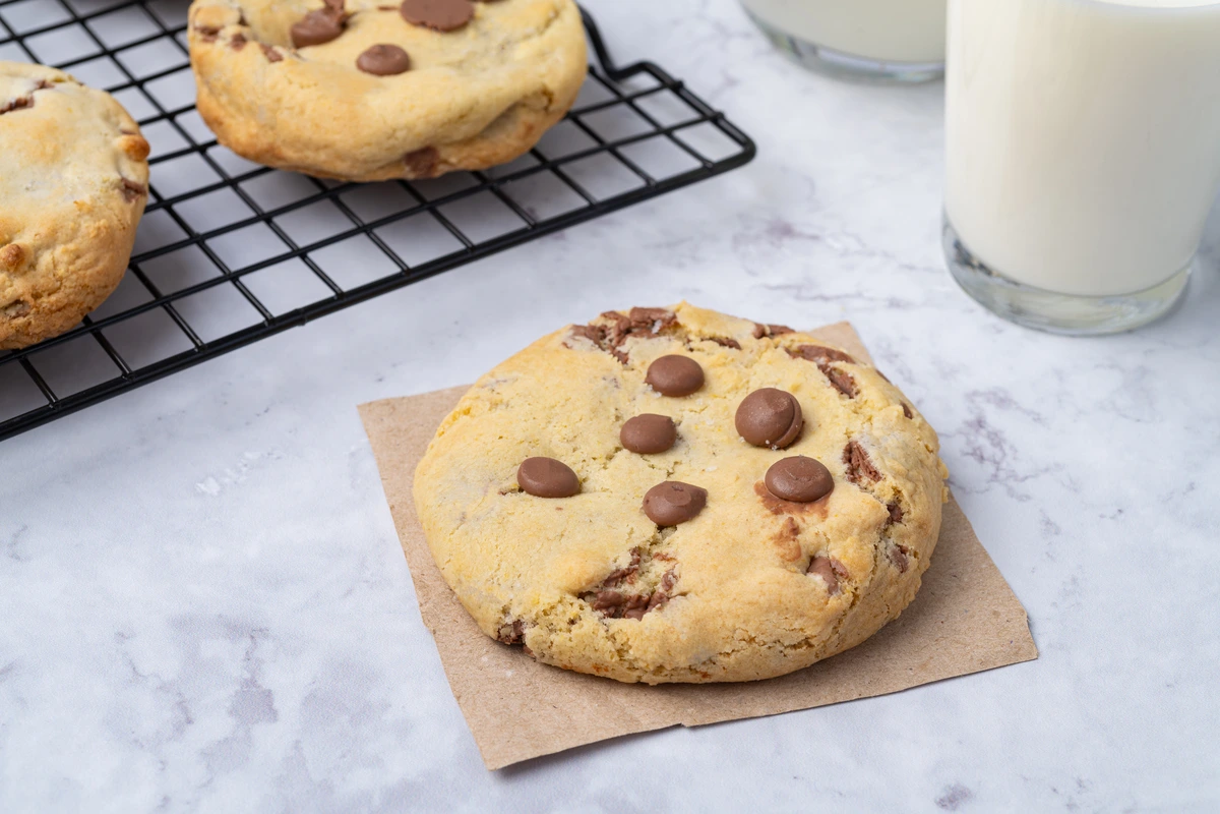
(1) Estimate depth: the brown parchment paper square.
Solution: 31.1 centimeters
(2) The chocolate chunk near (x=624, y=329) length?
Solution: 2.3 centimeters
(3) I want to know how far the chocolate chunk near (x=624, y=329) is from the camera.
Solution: 35.6 centimeters
